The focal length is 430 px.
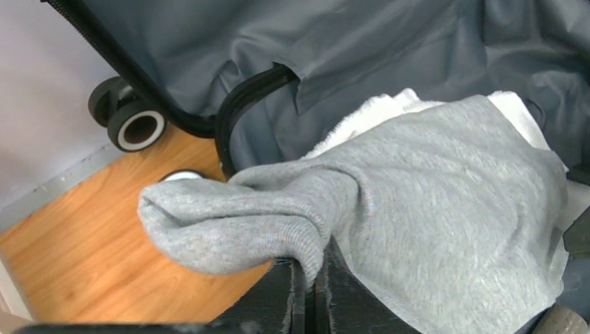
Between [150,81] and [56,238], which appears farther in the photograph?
[56,238]

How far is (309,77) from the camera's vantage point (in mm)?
366

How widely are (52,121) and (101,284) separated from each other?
0.158 metres

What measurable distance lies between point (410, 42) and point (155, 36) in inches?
9.56

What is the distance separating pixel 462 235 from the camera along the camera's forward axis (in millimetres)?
225

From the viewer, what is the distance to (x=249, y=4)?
0.391 m

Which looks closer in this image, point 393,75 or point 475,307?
point 475,307

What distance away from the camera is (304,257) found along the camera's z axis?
0.113 metres

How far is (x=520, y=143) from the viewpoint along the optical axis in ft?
1.101

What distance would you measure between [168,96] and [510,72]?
0.378 metres

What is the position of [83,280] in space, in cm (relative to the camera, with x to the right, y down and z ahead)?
(-18.9, 10.2, 39.0)

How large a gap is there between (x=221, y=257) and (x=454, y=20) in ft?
1.395

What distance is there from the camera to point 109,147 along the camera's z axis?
18.35 inches

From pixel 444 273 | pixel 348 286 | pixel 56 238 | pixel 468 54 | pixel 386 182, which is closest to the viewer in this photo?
pixel 348 286

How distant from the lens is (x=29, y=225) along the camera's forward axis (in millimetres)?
421

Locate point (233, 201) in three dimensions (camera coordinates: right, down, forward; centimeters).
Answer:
(-1.7, 1.0, 12.6)

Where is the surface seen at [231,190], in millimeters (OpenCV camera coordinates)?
(-19, 7, 134)

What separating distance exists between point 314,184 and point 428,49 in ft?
1.208

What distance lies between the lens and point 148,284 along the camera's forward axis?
387mm

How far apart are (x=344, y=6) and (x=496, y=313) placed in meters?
0.290

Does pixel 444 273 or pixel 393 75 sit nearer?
pixel 444 273

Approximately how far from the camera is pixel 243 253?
116 millimetres

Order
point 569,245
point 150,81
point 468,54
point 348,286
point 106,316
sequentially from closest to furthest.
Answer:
point 348,286 < point 569,245 < point 150,81 < point 106,316 < point 468,54
